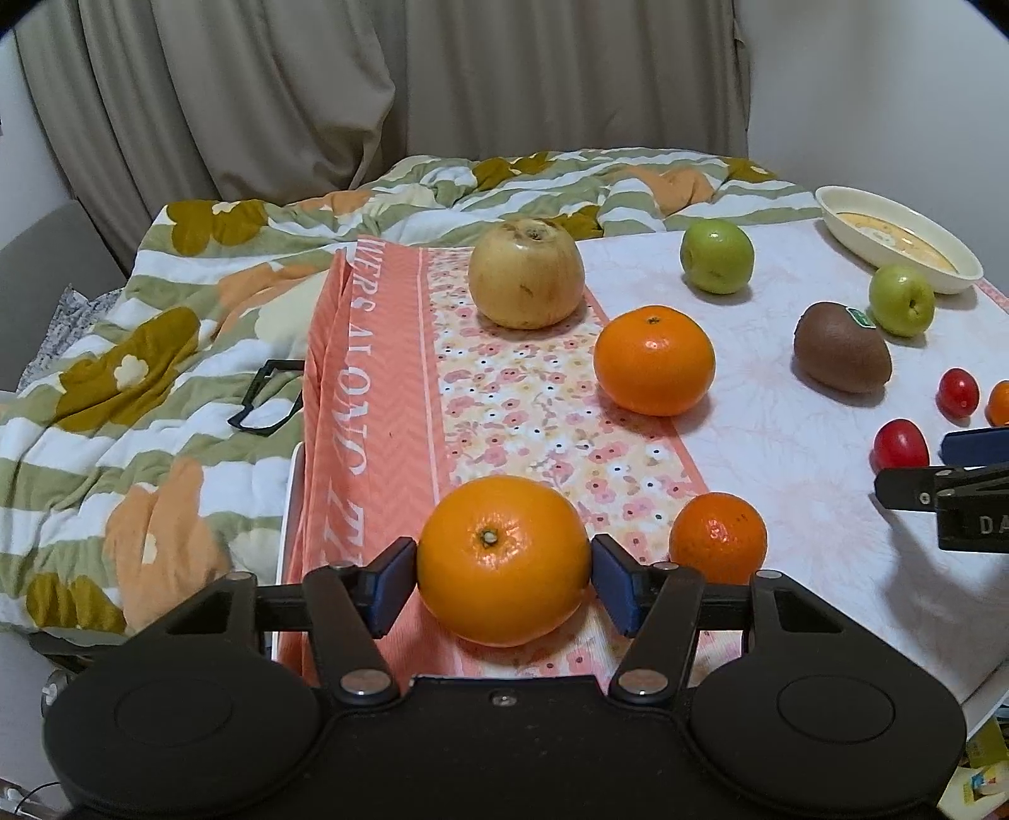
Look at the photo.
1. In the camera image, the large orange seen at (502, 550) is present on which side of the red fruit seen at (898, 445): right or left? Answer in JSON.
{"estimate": "left"}
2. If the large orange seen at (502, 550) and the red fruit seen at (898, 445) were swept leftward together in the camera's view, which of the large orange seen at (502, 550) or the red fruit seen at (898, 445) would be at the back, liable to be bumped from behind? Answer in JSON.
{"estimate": "the red fruit"}
